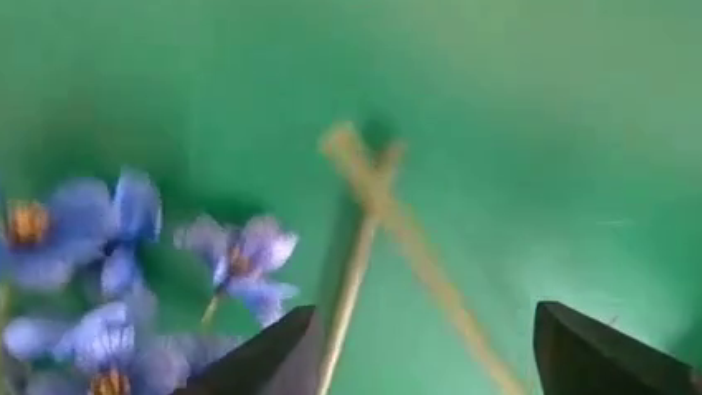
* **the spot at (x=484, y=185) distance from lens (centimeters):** 13.7
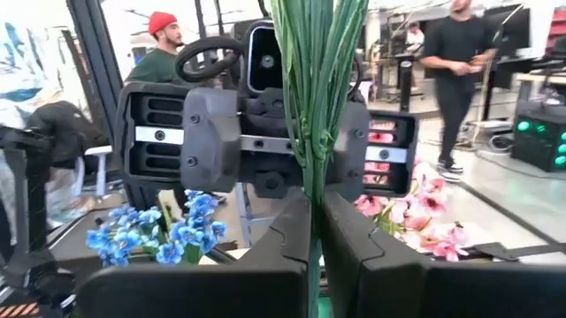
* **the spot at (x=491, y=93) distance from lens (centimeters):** 362.7
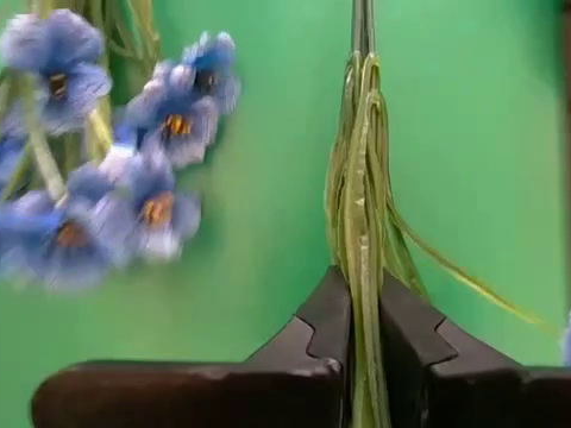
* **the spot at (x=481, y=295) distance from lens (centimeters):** 16.8
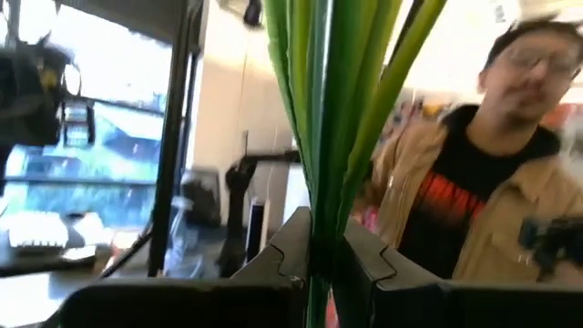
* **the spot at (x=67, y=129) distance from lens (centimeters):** 35.1
